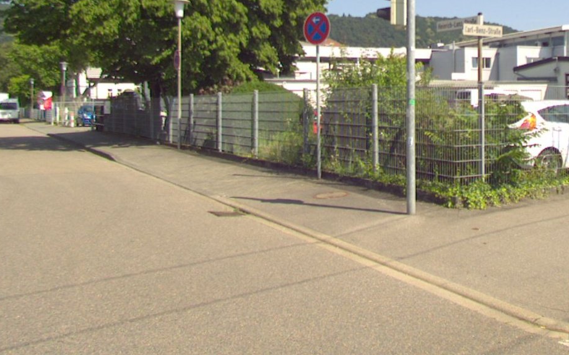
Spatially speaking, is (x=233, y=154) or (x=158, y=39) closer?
(x=233, y=154)

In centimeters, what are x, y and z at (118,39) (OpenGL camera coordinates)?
(-567, 466, -2182)

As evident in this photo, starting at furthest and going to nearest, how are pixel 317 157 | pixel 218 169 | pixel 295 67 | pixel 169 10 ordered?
pixel 295 67 → pixel 169 10 → pixel 218 169 → pixel 317 157

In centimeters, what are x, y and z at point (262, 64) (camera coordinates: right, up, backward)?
(-95, 474, -2656)

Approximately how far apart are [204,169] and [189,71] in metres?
6.38

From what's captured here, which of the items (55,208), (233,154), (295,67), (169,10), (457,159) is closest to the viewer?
(457,159)

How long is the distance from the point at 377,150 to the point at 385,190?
68cm

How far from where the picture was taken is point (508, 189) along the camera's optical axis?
27.0 feet

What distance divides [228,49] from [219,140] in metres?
5.01

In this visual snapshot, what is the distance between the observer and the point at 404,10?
7.49 meters

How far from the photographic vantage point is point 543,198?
8442 millimetres

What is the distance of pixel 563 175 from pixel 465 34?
282cm

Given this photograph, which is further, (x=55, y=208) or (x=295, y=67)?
(x=295, y=67)

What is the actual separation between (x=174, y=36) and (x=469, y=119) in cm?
1262

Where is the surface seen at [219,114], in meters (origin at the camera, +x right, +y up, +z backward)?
(-1.67, 1.63, -16.43)

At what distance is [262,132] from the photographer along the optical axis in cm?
1578

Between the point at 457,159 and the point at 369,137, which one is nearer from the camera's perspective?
the point at 457,159

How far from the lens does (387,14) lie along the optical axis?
7.56m

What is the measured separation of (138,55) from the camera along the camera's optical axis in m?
21.3

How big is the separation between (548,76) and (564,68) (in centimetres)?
221

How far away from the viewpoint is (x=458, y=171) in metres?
9.48

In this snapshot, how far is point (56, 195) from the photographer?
11157 mm

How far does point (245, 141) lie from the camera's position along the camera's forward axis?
16.1m
